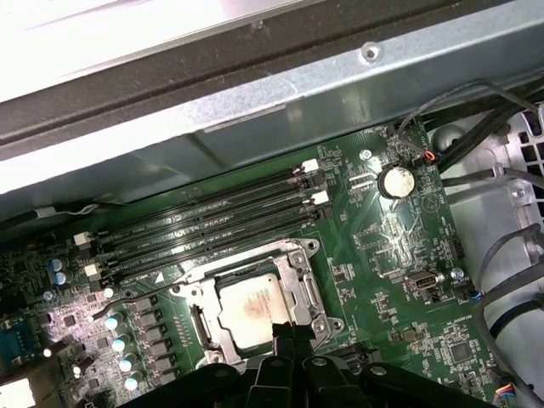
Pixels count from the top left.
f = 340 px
Please tell me whether the surface at x=166, y=358 or the surface at x=327, y=14 is farther from the camera.
=> surface at x=166, y=358
I'd like the distance from the camera to the cpu cover at x=305, y=288. Report lengths in centimeters.
=> 21.7
Quick one: depth of the surface at x=388, y=382 (centimeters)?
=> 9.6
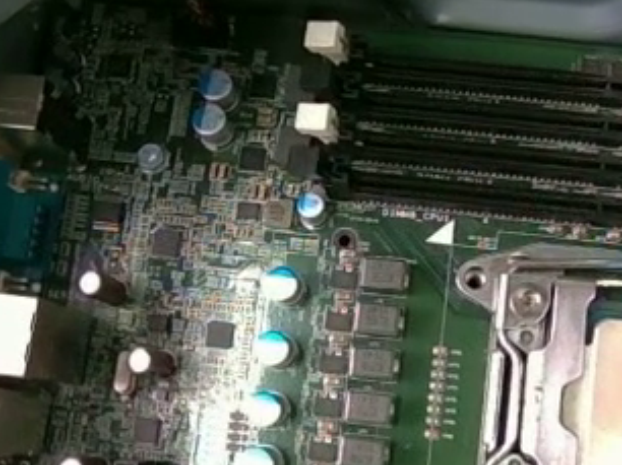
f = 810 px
I'd like the distance from the camera to the cpu cover at x=527, y=415. Report lengths in centimeters.
=> 17.3
Quick one: depth of the motherboard at x=240, y=415 (centimeters)?
=> 18.9
